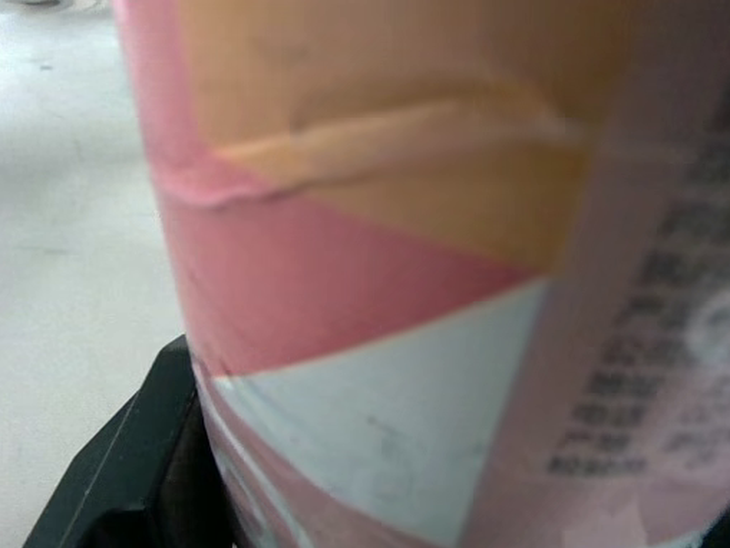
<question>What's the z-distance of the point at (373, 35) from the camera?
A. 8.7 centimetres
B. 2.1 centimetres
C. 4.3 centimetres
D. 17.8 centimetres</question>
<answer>C. 4.3 centimetres</answer>
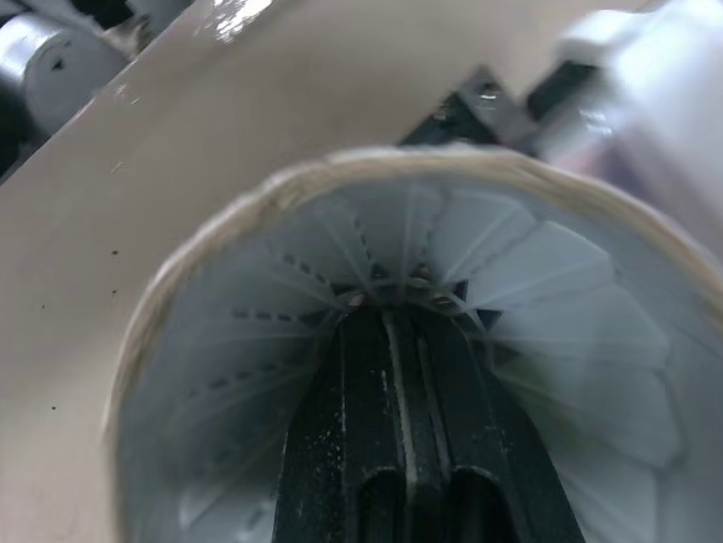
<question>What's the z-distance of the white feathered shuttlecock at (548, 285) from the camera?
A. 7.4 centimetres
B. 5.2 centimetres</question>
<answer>A. 7.4 centimetres</answer>
